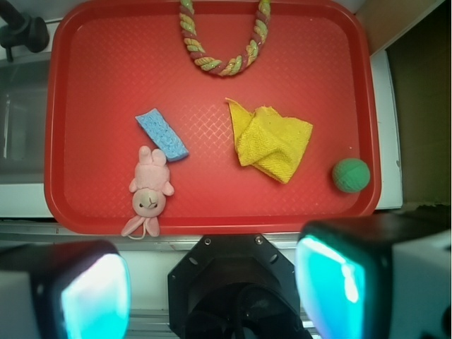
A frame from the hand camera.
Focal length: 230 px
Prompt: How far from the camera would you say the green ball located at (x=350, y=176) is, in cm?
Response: roughly 26.7 cm

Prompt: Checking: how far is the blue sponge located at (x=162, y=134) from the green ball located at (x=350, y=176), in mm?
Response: roughly 224 mm

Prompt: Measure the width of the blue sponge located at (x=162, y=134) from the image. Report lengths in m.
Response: roughly 0.025 m

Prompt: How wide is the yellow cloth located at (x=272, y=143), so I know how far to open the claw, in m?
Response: roughly 0.089 m

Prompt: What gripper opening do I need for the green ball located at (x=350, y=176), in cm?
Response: roughly 4.5 cm

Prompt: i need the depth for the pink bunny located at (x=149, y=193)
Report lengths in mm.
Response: roughly 247 mm

